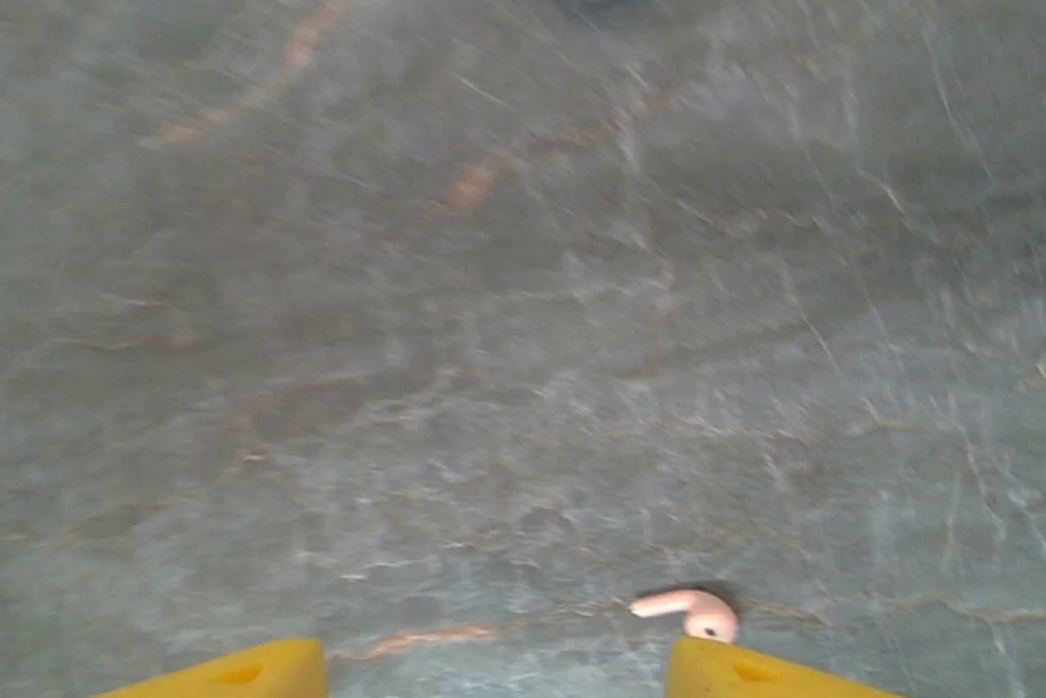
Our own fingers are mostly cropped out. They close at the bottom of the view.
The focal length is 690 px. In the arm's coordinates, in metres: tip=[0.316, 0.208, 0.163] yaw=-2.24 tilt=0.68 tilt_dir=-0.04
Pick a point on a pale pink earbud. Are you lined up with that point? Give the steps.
Pale pink earbud: pixel (709, 618)
Spot straight below the gripper: (686, 549)
Offset right in the picture: about 0.008 m
Offset up in the picture: about -0.021 m
Picture right, in the arm's axes = (cos(yaw), sin(yaw)) = (cos(-2.24), sin(-2.24)) = (-0.620, -0.784)
Picture up, in the arm's axes = (-sin(yaw), cos(yaw)) = (0.784, -0.620)
Move = offset right * picture right + offset up * picture up = 0.008 * (-0.620, -0.784) + (-0.021) * (0.784, -0.620) = (-0.021, 0.007) m
Target = tip + move = (0.316, 0.208) + (-0.021, 0.007) = (0.295, 0.215) m
Length of the move = sqrt((-0.021)^2 + 0.007^2) = 0.022 m
Lined up (within 0.02 m)? 0.022 >= 0.02, so no
